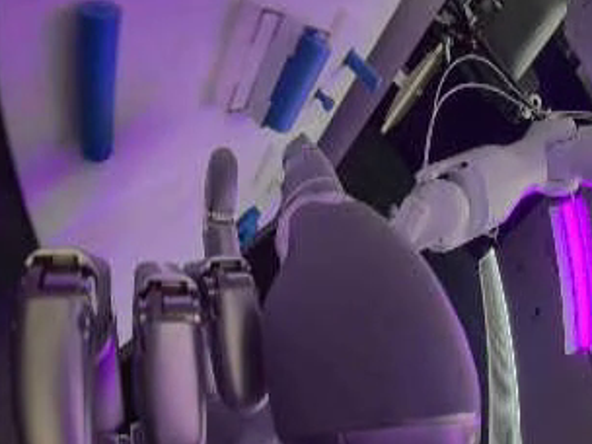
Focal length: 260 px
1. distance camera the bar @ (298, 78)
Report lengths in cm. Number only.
15.4
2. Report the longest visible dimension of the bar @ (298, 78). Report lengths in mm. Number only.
62
